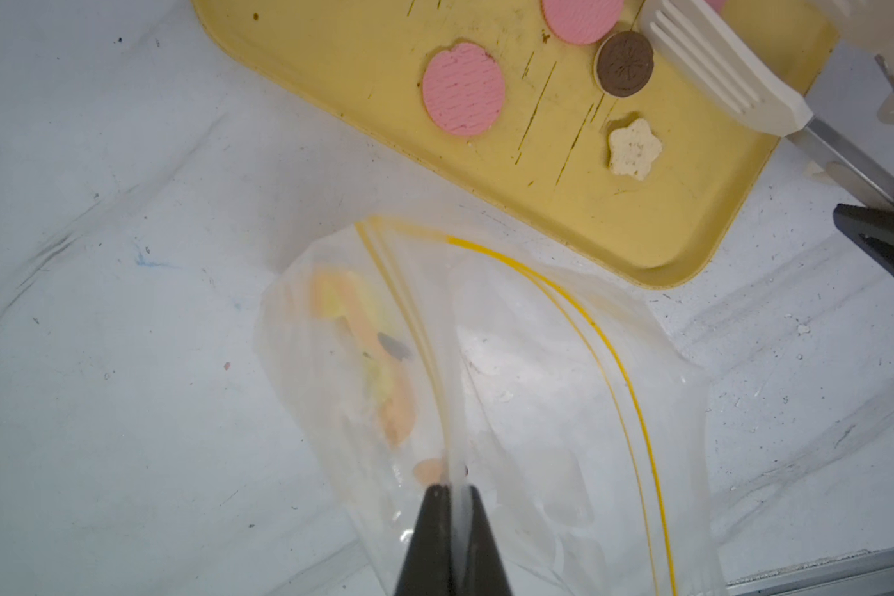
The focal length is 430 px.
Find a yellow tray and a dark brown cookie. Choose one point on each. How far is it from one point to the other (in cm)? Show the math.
Yellow tray: pixel (343, 36), depth ≈ 21.1 cm
Dark brown cookie: pixel (625, 52), depth ≈ 22.4 cm
Gap across the image ≈ 14.4 cm
Depth gap = 22.4 − 21.1 = 1.3 cm
Straight-line distance = √(gap across the image² + depth gap²) = √(14.4² + 1.3²) = 14.5 cm
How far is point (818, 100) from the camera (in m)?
0.249
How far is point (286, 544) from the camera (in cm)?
27.3
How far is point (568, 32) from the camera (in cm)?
22.1
